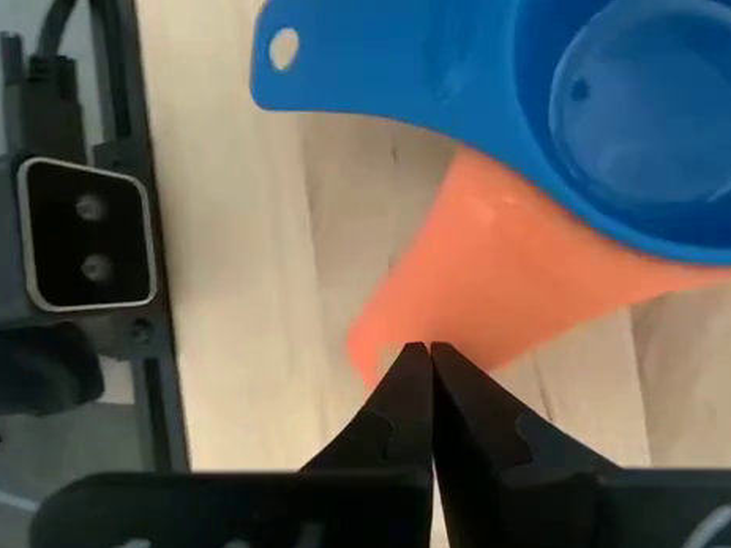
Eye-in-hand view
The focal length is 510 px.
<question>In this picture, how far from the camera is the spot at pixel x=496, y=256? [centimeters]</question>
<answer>10 cm from the camera.</answer>
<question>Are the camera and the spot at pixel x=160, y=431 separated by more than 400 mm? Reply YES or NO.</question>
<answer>NO</answer>
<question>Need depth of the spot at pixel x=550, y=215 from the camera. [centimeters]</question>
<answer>Approximately 10 cm.</answer>
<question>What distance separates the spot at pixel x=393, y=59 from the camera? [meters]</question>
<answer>The camera is 0.10 m from the spot at pixel x=393, y=59.</answer>
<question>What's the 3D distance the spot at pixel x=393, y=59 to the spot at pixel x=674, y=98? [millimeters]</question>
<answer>approx 77 mm</answer>
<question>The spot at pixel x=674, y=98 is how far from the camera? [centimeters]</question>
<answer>Estimated at 13 cm.</answer>
